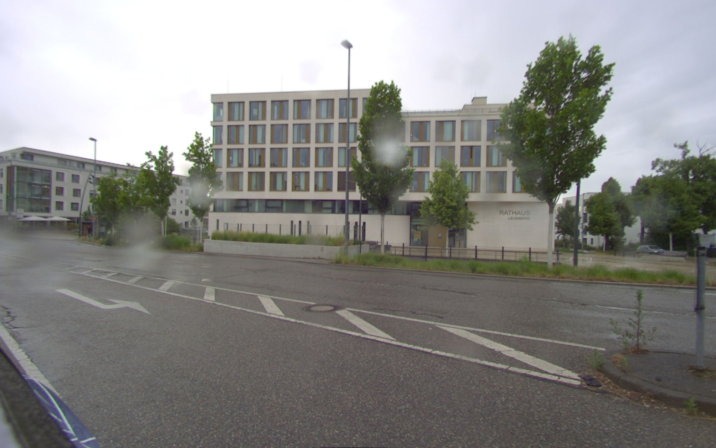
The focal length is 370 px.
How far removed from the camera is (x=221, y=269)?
571 inches

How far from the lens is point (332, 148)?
5099 cm

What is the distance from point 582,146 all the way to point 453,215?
1284 centimetres

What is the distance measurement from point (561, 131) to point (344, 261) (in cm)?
934

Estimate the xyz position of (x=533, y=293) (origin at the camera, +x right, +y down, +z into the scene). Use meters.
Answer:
(4.21, 1.60, 8.65)

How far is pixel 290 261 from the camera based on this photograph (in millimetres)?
18314

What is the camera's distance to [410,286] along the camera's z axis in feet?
33.2

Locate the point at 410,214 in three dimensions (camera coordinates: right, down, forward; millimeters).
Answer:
(8261, -1162, 52656)

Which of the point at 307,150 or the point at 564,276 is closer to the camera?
the point at 564,276

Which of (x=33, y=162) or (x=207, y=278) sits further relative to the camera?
(x=33, y=162)

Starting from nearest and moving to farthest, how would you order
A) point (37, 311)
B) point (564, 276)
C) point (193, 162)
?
point (37, 311) < point (564, 276) < point (193, 162)

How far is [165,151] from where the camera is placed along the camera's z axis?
27.9 meters

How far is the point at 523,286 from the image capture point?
9.74 m

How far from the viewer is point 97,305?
24.8ft

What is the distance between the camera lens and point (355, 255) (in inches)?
742

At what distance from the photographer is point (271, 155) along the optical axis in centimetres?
5264

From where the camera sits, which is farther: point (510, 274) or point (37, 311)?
point (510, 274)

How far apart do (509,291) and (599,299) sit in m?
1.85

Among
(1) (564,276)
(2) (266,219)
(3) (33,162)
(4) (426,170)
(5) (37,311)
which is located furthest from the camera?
(3) (33,162)

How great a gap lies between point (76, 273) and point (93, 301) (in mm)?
6846

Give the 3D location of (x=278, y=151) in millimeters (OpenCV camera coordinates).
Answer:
(-10487, -9777, 52416)

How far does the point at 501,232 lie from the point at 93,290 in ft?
155

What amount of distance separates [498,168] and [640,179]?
106 feet
